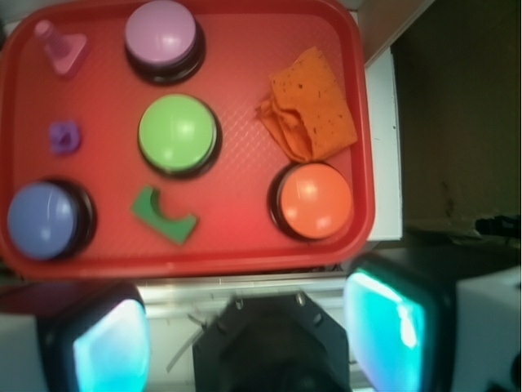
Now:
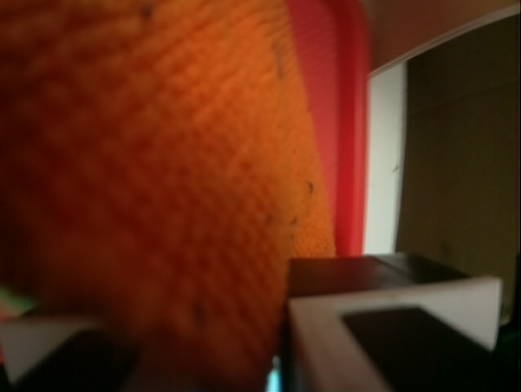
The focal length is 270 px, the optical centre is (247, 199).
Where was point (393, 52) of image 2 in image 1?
[373, 47]
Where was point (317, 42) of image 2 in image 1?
[326, 50]
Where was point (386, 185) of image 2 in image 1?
[389, 139]
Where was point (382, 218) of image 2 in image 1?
[390, 163]
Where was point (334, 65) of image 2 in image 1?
[339, 62]
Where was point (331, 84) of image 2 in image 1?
[338, 74]
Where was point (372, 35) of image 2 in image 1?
[361, 41]
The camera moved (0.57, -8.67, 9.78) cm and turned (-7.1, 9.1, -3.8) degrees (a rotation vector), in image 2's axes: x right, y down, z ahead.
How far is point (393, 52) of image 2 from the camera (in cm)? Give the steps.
Same point in image 1: (373, 47)
Lens distortion: too large to triangulate
Depth ≈ 15.9 cm
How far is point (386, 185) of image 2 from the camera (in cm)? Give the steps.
Same point in image 1: (389, 139)
Lens distortion: small
With the camera's turn undone = (389, 139) rotated by (7.1, -9.1, 3.8) degrees = (346, 116)
Parallax in y = 116 - 185 = -69 px
Pixels from centre = 116 - 199 = -83 px
Depth = (focal length × move down - pixels from centre × move ahead) / parallax = (270 × (-8.67) - (-83) × 9.78) / (-69) = (-2340.9 - (-811.74)) / (-69) = -1529.16 / (-69) = 22.2 cm
